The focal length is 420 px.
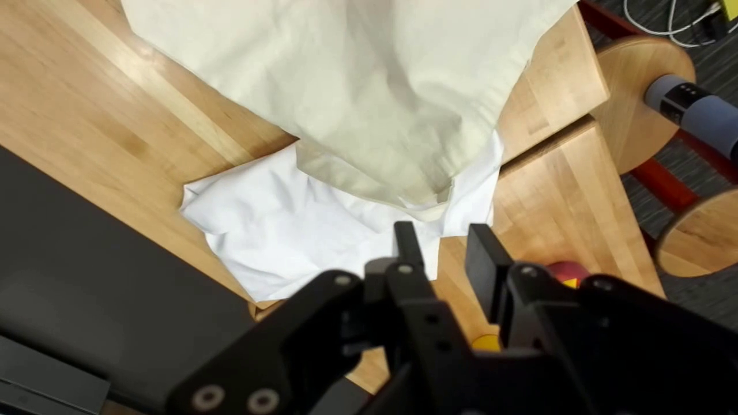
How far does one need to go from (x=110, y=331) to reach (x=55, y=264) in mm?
481

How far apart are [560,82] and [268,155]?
1.213 ft

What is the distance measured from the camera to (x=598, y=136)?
59.2cm

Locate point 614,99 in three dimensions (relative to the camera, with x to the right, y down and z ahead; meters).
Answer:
(0.536, -0.237, 0.927)

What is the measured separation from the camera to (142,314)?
202.9 centimetres

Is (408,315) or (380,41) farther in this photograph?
(380,41)

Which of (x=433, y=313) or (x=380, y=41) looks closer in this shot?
(x=433, y=313)

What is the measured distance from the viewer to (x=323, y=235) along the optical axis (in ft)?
1.918

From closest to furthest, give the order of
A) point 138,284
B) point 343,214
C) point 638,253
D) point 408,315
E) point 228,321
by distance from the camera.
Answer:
point 408,315 < point 343,214 < point 638,253 < point 138,284 < point 228,321

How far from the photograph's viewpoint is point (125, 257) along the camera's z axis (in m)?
1.801

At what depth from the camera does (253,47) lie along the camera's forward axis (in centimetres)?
41.8

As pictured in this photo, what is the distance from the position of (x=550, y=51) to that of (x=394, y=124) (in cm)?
20.4

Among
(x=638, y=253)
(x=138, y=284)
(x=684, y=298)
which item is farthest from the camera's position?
(x=684, y=298)

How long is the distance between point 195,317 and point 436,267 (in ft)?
5.790

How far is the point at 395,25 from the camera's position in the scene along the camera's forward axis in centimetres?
40.0

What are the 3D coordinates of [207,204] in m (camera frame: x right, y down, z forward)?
(-0.203, -0.003, 0.528)

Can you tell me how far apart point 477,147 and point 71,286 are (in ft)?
6.720

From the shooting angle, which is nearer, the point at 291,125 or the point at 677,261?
the point at 291,125

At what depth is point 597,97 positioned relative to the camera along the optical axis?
0.543 meters

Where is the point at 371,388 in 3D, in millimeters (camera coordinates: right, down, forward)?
(4, 381, 888)

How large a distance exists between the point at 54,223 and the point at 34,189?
0.546 feet

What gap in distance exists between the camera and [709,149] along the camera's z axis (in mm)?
836

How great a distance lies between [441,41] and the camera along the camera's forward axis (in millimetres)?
431
